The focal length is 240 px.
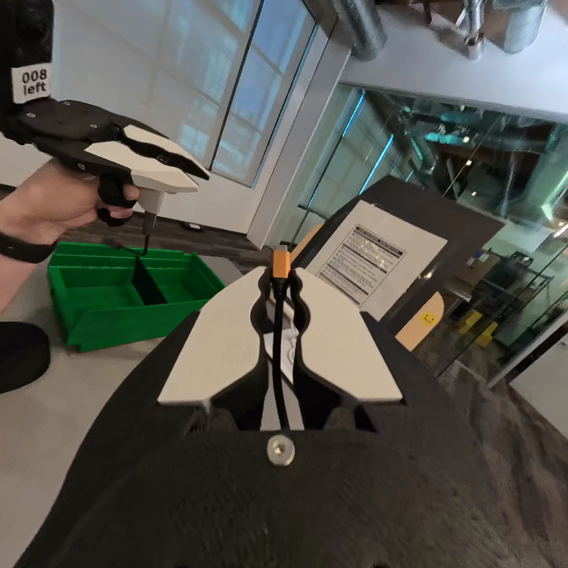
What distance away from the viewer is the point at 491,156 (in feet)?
14.26

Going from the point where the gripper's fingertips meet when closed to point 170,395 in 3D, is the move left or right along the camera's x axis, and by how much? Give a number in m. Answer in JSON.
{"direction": "left", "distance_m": 0.029}

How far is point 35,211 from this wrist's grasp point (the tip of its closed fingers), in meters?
0.27

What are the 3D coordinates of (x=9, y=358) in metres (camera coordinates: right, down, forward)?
(-0.381, 0.104, 0.331)

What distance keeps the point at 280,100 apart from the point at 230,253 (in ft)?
6.90

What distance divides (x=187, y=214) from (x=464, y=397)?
12.630ft

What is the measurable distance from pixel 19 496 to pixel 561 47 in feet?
11.46

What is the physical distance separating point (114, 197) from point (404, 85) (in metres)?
3.37

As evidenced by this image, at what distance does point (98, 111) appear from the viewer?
0.765ft

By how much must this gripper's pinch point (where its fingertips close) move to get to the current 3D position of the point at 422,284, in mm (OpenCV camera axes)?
(257, 8, 296)

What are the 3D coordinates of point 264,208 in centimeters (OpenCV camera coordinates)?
(-30.0, -117.4, 368.5)

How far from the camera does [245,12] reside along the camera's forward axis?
2.37m

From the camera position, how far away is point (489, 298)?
4807mm

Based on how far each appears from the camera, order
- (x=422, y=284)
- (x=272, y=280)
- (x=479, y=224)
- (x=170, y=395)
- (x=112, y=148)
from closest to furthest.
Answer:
(x=170, y=395)
(x=272, y=280)
(x=112, y=148)
(x=422, y=284)
(x=479, y=224)

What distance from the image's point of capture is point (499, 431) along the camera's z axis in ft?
7.35

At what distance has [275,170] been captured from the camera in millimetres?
3518

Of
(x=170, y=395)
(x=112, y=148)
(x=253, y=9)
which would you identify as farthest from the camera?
(x=253, y=9)

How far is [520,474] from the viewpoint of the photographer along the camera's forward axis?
1837 millimetres

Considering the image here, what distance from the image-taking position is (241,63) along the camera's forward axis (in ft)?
8.52

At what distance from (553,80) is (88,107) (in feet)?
10.20

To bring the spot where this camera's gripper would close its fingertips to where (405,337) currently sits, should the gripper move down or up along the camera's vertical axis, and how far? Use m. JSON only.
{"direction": "down", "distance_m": 0.104}

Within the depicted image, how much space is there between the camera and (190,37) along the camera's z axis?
2.22 m

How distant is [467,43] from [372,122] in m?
2.35

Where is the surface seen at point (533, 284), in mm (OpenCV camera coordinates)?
(4288, 3, 4100)

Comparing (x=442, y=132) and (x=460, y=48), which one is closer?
(x=460, y=48)

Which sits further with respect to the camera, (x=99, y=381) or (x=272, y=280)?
(x=99, y=381)

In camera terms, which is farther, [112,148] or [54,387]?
[54,387]
